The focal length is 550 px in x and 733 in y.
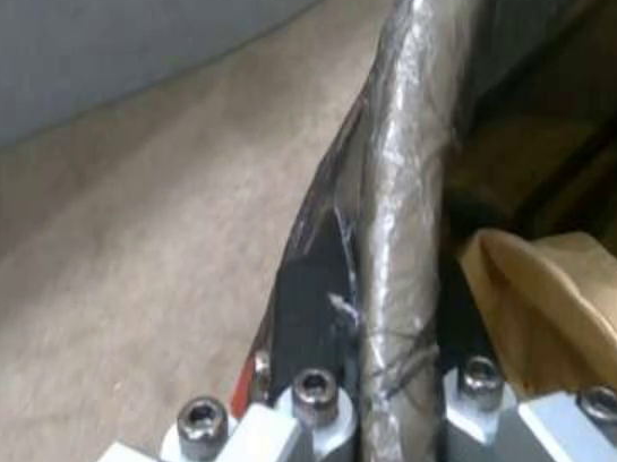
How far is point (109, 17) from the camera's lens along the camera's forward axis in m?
0.519

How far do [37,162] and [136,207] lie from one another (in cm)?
12.1

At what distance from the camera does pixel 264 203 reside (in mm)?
540

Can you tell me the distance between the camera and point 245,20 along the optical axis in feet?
1.966

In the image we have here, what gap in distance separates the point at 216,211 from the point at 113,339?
0.133m

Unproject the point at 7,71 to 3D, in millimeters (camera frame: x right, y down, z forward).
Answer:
(-286, -114, 512)

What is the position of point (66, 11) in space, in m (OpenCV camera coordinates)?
(-0.221, -0.150, 0.496)

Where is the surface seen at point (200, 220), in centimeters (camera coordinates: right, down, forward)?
(-10.6, -0.8, 53.7)

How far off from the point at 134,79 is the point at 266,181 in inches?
6.70

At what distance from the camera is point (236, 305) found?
19.66 inches

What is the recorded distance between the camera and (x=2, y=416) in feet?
1.515

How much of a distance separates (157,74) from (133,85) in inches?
1.11

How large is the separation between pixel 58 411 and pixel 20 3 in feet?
0.880

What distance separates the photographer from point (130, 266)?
1.699 feet

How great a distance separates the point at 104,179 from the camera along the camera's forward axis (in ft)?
1.838

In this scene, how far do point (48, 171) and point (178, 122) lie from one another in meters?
0.141

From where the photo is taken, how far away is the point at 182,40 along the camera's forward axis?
576mm

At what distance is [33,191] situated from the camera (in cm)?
55.5
